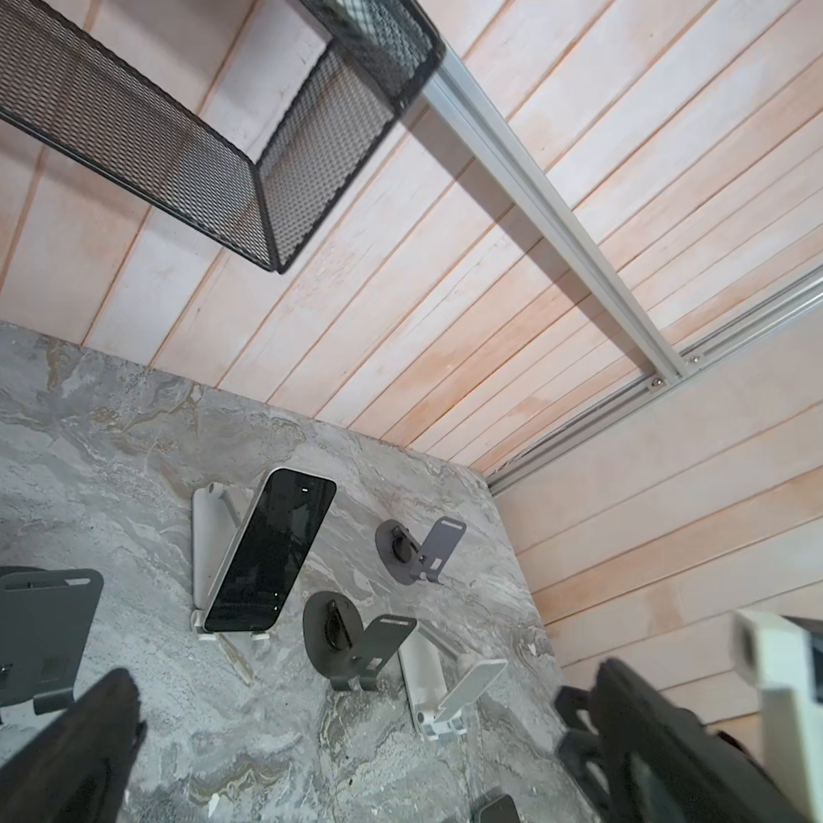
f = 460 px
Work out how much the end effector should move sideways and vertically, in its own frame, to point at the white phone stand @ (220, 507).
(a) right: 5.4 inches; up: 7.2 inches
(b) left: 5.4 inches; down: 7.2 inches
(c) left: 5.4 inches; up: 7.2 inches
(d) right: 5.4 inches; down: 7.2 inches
b
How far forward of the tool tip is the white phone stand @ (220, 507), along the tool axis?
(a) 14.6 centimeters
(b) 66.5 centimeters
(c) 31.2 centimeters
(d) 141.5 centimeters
c
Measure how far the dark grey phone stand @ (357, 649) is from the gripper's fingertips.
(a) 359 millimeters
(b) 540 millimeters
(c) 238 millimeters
a
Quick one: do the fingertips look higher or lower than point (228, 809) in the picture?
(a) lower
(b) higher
b
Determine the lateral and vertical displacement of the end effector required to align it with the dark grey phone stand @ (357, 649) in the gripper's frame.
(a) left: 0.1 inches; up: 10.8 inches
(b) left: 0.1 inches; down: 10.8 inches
b
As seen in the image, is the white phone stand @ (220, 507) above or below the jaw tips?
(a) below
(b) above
b
